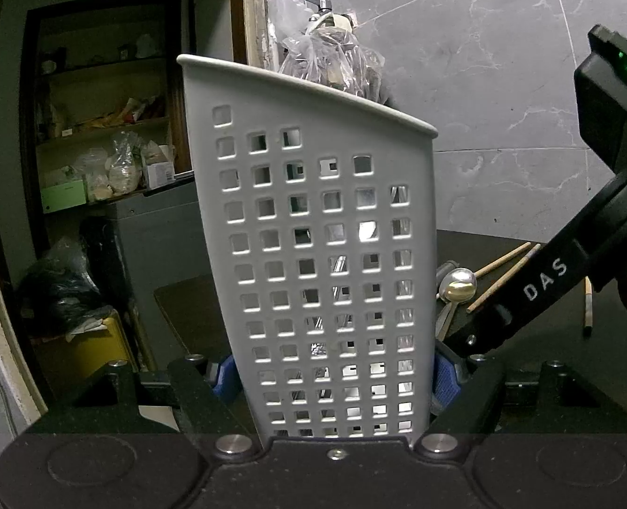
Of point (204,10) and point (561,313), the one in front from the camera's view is point (561,313).
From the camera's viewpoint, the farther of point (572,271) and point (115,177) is point (115,177).
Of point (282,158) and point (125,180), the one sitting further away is point (125,180).
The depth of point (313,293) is 0.101 metres.
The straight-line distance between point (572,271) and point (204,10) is 1.925 metres.
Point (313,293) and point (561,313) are 0.257 metres apart.
